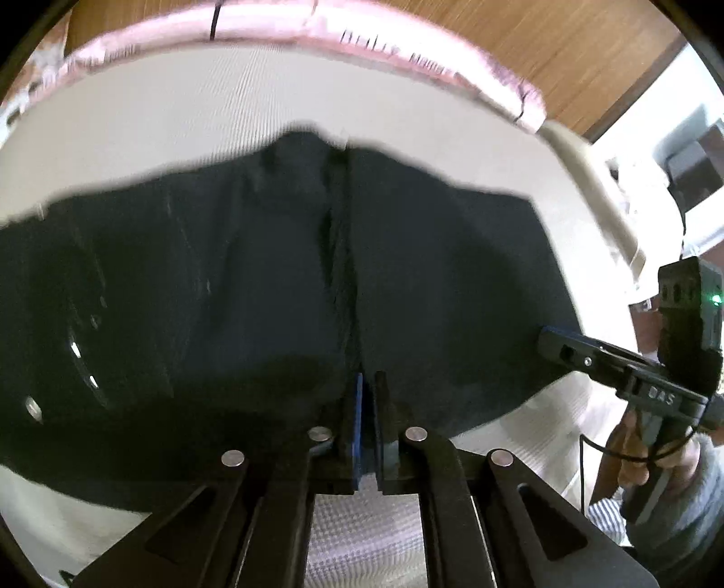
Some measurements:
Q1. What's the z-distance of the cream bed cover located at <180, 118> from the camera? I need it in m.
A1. About 0.178 m

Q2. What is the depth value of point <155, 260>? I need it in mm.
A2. About 124 mm

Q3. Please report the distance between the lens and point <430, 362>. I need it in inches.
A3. About 6.7 in

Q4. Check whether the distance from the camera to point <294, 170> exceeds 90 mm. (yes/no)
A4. Yes

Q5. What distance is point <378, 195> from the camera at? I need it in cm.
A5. About 19.0 cm

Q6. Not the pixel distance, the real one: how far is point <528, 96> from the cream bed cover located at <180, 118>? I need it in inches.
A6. About 25.2 in

